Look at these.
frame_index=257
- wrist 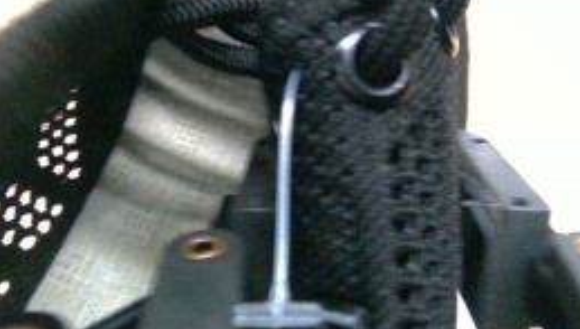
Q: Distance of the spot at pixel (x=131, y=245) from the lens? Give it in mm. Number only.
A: 128
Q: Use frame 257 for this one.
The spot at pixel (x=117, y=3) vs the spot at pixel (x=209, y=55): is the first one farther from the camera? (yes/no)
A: No.
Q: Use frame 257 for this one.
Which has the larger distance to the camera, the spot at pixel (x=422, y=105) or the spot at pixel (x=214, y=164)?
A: spot at pixel (x=214, y=164)
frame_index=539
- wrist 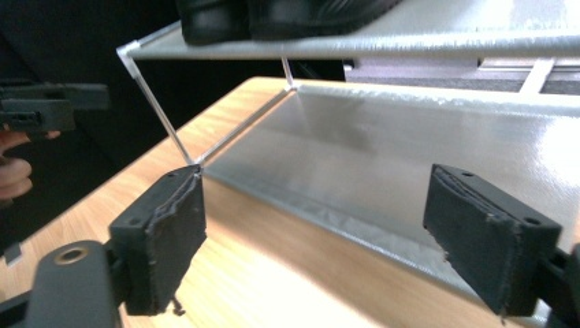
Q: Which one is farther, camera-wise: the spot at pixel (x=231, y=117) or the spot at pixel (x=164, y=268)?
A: spot at pixel (x=231, y=117)
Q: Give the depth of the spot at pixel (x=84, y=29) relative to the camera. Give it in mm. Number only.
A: 1060
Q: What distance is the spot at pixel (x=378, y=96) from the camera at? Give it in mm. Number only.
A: 478
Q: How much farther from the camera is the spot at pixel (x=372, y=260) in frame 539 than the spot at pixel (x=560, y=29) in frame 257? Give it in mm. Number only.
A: 97
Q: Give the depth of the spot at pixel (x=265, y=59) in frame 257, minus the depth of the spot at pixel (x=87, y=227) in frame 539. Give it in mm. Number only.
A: -381
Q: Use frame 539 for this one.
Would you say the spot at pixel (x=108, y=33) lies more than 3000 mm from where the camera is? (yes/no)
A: No.
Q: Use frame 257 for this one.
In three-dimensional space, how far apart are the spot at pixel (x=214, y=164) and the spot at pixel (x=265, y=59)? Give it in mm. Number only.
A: 65
